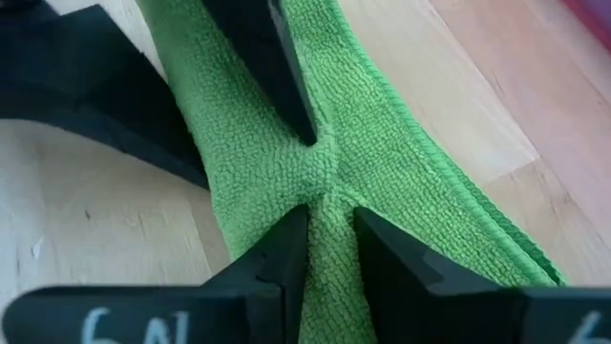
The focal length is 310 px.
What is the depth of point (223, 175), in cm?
10.2
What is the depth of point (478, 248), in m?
0.099
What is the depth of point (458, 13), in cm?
12.9
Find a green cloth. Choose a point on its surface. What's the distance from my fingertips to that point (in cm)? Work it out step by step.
Where the fingertips would meet: at (335, 224), depth ≈ 10.9 cm
Green cloth: at (376, 166), depth ≈ 10.8 cm
Forward = object depth - fingertip depth = 10.8 - 10.9 = -0.1 cm
Right of the fingertips ≈ 1.4 cm
Down from the fingertips ≈ -2.0 cm
Straight-line distance = √(forward² + right² + down²) = √((-0.1)² + 1.4² + (-2.0)²) = 2.4 cm
